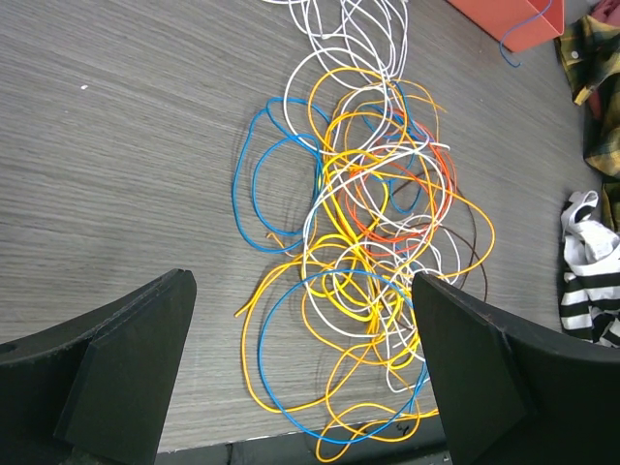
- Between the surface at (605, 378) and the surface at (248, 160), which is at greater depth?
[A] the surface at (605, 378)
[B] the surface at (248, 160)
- B
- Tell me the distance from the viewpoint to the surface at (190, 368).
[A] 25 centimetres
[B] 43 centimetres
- A
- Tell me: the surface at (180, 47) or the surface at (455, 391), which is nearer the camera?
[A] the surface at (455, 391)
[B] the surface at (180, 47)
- A
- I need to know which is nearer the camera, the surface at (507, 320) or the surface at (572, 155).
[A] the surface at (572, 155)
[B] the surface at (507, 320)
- B
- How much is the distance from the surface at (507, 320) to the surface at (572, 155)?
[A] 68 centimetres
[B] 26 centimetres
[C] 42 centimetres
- A
